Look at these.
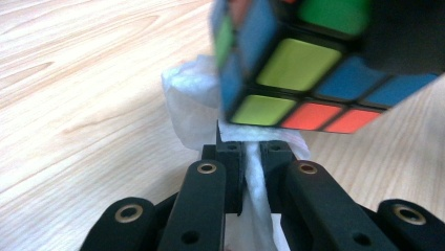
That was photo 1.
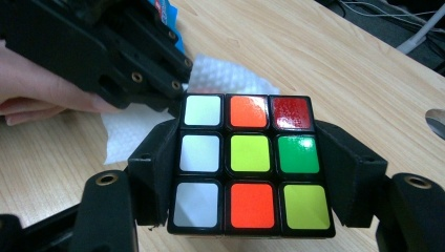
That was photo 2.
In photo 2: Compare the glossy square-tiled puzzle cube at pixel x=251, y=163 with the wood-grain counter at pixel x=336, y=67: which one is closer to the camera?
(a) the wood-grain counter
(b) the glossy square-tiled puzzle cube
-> b
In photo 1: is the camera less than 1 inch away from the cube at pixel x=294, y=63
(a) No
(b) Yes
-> a
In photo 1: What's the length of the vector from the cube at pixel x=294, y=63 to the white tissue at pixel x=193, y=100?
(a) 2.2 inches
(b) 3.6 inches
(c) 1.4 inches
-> a
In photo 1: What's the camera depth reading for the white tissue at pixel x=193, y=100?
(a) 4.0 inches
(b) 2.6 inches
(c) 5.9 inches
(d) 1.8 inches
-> a
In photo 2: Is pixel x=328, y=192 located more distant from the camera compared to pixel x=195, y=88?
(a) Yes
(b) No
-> b
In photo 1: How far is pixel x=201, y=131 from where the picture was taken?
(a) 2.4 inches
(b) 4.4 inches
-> b
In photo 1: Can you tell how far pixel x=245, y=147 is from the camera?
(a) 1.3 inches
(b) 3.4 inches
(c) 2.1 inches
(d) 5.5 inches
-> b
